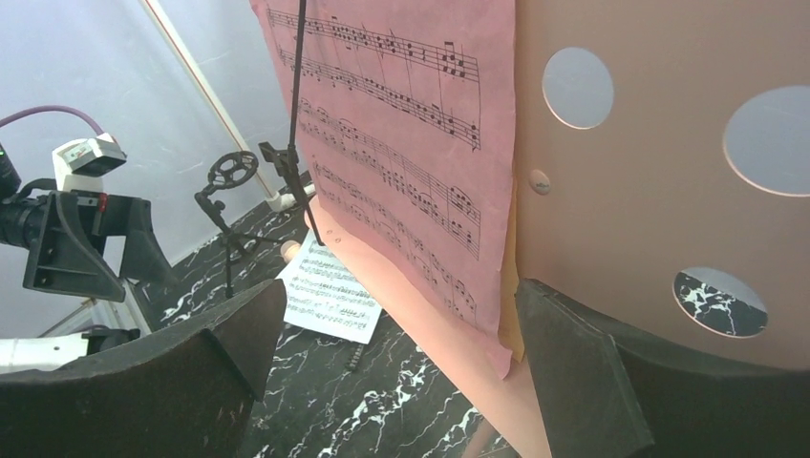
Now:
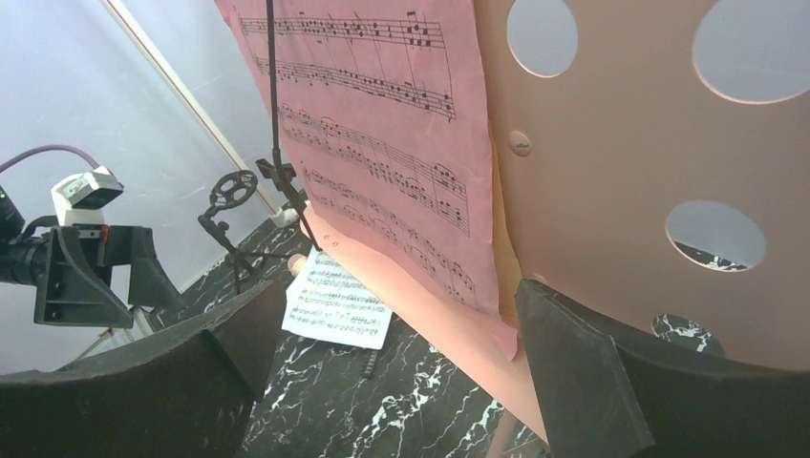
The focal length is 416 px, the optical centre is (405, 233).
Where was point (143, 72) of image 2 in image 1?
[152, 41]
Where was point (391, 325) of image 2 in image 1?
[379, 321]
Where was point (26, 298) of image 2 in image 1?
[15, 259]
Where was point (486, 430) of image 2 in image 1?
[465, 433]
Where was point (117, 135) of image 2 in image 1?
[118, 102]
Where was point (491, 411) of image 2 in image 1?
[471, 415]
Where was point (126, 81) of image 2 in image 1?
[133, 48]
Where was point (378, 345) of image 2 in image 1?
[365, 340]
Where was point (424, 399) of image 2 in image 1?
[406, 397]
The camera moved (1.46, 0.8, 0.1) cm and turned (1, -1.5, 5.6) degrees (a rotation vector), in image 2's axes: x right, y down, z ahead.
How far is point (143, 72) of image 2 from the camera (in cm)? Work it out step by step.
Match in image 1: (152, 41)
Lens distortion: small
With the camera's turn undone = (152, 41) rotated by (-1, 1.5, -5.6) degrees = (152, 77)
Shift in x = 152 - 143 = 9 px, too small to triangulate
Depth by eye ~ 78.3 cm
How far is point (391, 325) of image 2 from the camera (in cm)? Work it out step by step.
Match in image 1: (379, 321)
Lens distortion: small
With the camera's turn undone = (379, 321) rotated by (-1, 1.5, -5.6) degrees = (399, 330)
Shift in x = 399 - 391 = 8 px, too small to triangulate
Depth by eye ~ 73.6 cm
